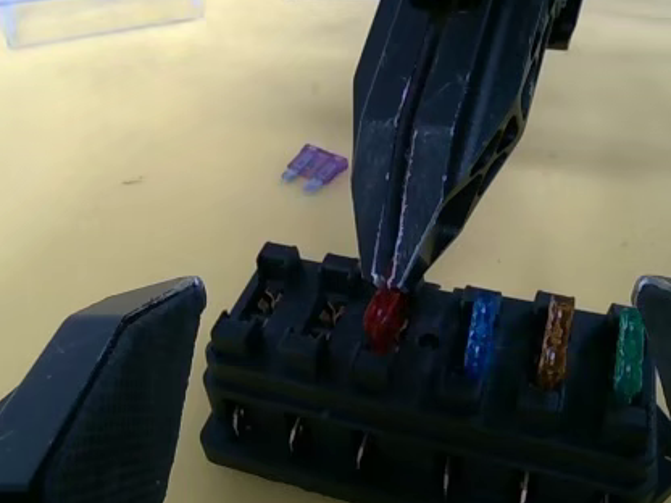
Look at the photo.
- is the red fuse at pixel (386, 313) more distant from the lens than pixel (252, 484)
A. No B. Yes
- A
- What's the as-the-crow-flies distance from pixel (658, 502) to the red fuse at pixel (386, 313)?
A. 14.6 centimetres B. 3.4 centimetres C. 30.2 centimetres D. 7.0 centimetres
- D
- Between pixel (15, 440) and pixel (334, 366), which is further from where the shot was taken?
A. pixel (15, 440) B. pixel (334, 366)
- B
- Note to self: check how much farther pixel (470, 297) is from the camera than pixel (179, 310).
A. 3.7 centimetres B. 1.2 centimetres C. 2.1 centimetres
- A
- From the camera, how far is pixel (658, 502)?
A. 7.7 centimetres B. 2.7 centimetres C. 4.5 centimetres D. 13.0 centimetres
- D
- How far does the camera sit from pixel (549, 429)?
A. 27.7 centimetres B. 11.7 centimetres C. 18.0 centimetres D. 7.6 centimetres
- B
